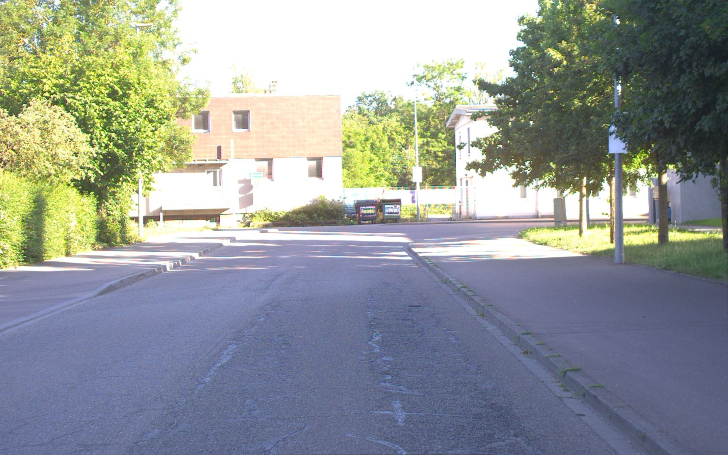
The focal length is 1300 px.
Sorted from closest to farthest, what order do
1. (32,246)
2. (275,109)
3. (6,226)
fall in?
(6,226), (32,246), (275,109)

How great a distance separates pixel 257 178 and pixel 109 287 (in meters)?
51.1

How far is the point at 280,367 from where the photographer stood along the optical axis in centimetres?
1243

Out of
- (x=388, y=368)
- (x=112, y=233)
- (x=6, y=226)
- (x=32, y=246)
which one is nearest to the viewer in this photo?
(x=388, y=368)

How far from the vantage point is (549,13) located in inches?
1549

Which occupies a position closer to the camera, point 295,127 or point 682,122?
point 682,122

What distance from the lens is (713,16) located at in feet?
56.1

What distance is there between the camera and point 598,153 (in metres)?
27.9

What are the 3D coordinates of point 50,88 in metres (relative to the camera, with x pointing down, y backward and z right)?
(-4.43, -42.98, -10.30)

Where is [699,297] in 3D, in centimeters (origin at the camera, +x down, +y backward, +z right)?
(104, -1834, 477)

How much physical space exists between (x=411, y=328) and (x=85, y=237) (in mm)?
24283

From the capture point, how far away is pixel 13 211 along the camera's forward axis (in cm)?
3033

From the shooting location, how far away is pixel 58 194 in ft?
113

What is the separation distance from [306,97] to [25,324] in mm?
58456

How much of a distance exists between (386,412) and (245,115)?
66768 mm

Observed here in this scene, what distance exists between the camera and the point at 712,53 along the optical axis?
17527 mm

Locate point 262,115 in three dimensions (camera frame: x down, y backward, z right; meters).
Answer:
(-6.25, -75.88, -5.79)

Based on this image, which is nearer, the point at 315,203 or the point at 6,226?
the point at 6,226

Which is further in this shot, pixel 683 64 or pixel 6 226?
pixel 6 226

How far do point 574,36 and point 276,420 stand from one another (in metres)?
25.9

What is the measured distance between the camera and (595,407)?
10.0m

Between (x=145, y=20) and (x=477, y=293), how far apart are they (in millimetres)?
39068

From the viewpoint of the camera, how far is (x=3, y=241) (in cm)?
3047
